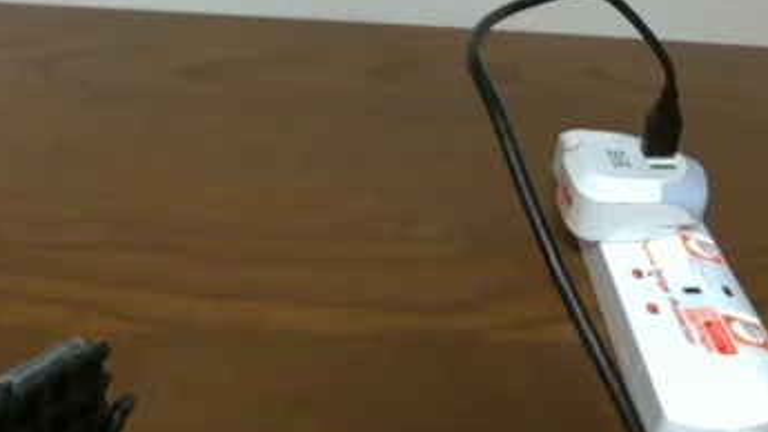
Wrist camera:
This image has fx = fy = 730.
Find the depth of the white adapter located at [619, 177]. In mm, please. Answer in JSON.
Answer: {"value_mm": 348}
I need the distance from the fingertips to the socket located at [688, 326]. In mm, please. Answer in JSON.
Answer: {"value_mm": 235}
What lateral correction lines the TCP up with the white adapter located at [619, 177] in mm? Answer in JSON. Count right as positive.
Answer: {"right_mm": 81}
